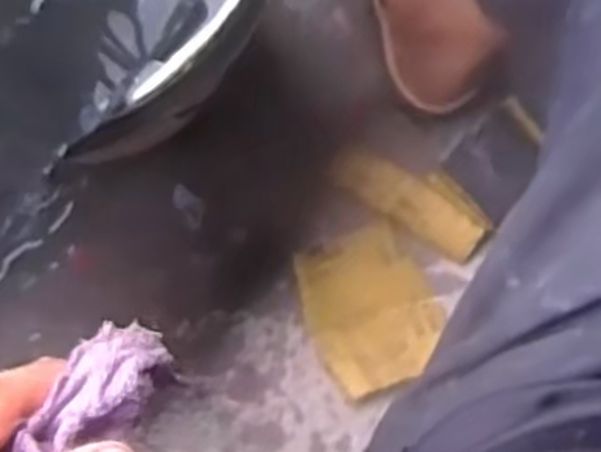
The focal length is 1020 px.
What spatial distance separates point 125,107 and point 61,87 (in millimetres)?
32

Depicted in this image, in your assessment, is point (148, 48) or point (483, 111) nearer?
point (148, 48)

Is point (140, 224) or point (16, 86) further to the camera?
point (140, 224)

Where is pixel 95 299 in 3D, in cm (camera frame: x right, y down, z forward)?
(-17.3, 6.1, 84.7)

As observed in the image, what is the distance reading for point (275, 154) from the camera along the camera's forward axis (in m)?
0.845

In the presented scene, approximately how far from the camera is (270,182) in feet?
2.784

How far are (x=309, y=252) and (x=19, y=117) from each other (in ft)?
1.364

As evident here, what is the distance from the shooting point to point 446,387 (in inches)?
21.27

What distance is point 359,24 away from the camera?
86.7cm

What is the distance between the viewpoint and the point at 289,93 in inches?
32.97

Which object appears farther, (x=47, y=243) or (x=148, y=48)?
(x=47, y=243)

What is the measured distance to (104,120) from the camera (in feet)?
1.594

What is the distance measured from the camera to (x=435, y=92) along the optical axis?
0.797 metres

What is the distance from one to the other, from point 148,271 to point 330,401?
7.45 inches

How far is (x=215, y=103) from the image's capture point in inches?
32.83

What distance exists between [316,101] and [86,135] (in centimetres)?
37.8

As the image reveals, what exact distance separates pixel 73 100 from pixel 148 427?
1.428 ft

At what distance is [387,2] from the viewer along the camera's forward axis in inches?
31.65

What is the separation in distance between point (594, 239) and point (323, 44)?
39.5 cm

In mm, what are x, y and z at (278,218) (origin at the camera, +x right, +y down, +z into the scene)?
(-19, -6, 853)

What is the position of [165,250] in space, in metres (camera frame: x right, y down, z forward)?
(-0.114, 0.021, 0.850)
